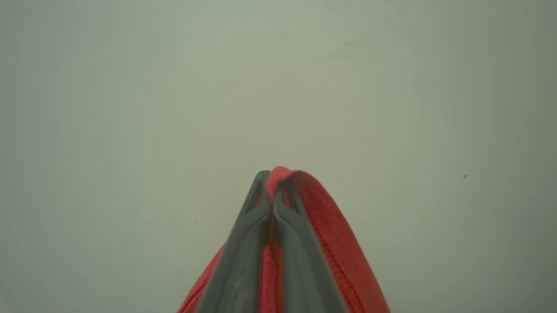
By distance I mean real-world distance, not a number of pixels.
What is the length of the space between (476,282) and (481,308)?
0.177 ft

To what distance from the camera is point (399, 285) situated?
475 mm

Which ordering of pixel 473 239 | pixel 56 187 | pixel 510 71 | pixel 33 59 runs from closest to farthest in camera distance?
pixel 510 71 < pixel 473 239 < pixel 33 59 < pixel 56 187

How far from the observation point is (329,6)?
451 millimetres

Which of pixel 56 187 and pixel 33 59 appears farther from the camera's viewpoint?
pixel 56 187

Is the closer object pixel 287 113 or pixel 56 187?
pixel 287 113

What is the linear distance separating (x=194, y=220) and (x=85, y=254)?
380 millimetres

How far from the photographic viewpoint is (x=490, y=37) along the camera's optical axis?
0.396 m

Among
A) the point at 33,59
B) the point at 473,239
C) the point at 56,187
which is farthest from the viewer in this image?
the point at 56,187

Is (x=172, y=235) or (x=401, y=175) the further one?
(x=172, y=235)

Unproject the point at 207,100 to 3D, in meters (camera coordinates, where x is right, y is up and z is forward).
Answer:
(-0.151, 0.119, 0.530)

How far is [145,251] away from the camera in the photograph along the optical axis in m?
0.627

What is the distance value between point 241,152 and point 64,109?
40.0 centimetres

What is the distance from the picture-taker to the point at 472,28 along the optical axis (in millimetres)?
403

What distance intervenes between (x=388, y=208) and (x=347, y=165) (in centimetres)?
12.4

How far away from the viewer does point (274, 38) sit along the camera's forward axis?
475 millimetres

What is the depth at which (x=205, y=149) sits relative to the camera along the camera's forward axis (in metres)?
0.558

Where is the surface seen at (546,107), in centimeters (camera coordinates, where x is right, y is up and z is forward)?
(46.0, 8.6, 39.0)

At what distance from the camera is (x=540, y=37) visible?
37.4 centimetres

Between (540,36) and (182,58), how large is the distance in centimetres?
63.8

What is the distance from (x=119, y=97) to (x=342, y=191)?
514 millimetres

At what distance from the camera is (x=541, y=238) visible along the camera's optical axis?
1.360ft

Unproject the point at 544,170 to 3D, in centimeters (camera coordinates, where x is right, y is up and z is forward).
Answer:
(48.5, -2.4, 41.0)
